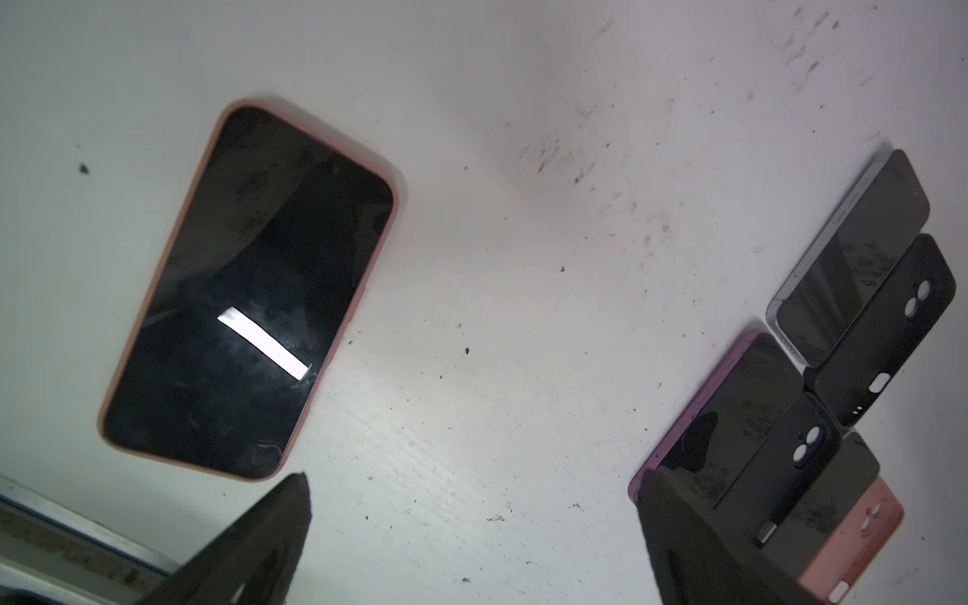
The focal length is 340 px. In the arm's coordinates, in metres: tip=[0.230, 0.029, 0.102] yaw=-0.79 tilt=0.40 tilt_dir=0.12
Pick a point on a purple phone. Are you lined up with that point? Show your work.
Purple phone: pixel (751, 389)
Going straight down, the gripper lands at: (430, 371)
Gap right in the picture ≈ 0.228 m
Gap up in the picture ≈ -0.033 m
Picture right, in the arm's axes = (cos(yaw), sin(yaw)) = (cos(-0.79), sin(-0.79)) = (0.704, -0.710)
Picture up, in the arm's axes = (-sin(yaw), cos(yaw)) = (0.710, 0.704)
Move = gap right · picture right + gap up · picture up = 0.228 · (0.704, -0.710) + (-0.033) · (0.710, 0.704) = (0.137, -0.185) m
Target = tip + move = (0.230, 0.029) + (0.137, -0.185) = (0.367, -0.156) m
Distance to move = √(0.137² + (-0.185)²) = 0.230 m
Lined up (within 0.02 m)? 0.230 ≥ 0.02, so no
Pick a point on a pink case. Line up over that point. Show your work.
Pink case: pixel (744, 343)
Going straight down, the gripper lands at: (430, 371)
Gap right in the picture ≈ 0.218 m
Gap up in the picture ≈ 0.000 m
Picture right, in the arm's axes = (cos(yaw), sin(yaw)) = (cos(-0.79), sin(-0.79)) = (0.704, -0.710)
Picture up, in the arm's axes = (-sin(yaw), cos(yaw)) = (0.710, 0.704)
Move = gap right · picture right + gap up · picture up = 0.218 · (0.704, -0.710) + 0.000 · (0.710, 0.704) = (0.153, -0.155) m
Target = tip + move = (0.230, 0.029) + (0.153, -0.155) = (0.383, -0.126) m
Distance to move = √(0.153² + (-0.155)²) = 0.218 m
Lined up before the move (within 0.02 m)? 0.218 ≥ 0.02, so no
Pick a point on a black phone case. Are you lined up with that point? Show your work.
Black phone case: pixel (879, 343)
Going straight down, the gripper lands at: (430, 371)
Gap right in the picture ≈ 0.375 m
Gap up in the picture ≈ -0.014 m, after correcting for the viewing angle (in raw pixels, the point is above the landing spot)
Picture right, in the arm's axes = (cos(yaw), sin(yaw)) = (cos(-0.79), sin(-0.79)) = (0.704, -0.710)
Picture up, in the arm's axes = (-sin(yaw), cos(yaw)) = (0.710, 0.704)
Move = gap right · picture right + gap up · picture up = 0.375 · (0.704, -0.710) + (-0.014) · (0.710, 0.704) = (0.254, -0.276) m
Target = tip + move = (0.230, 0.029) + (0.254, -0.276) = (0.484, -0.247) m
Distance to move = √(0.254² + (-0.276)²) = 0.375 m
Lined up (within 0.02 m)? 0.375 ≥ 0.02, so no
